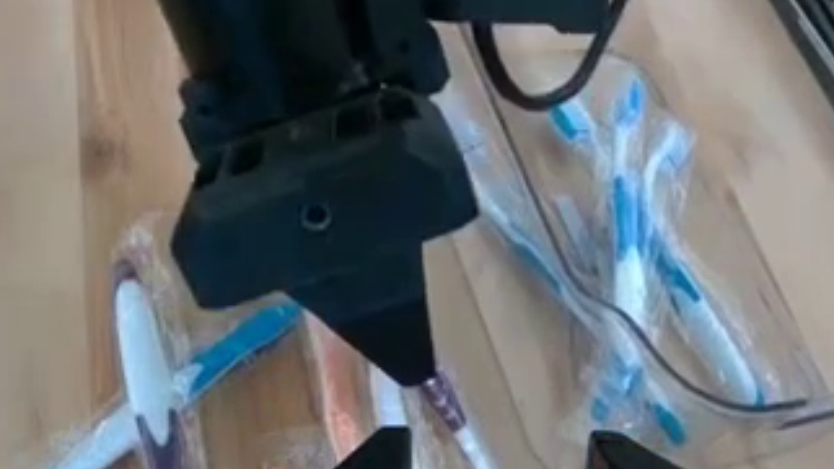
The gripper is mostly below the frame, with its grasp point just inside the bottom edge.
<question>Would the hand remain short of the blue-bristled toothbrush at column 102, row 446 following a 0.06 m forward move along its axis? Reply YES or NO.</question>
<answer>YES</answer>
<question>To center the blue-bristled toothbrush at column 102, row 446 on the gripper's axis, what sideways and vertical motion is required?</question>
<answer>Go 117 mm to the left and 82 mm down.</answer>
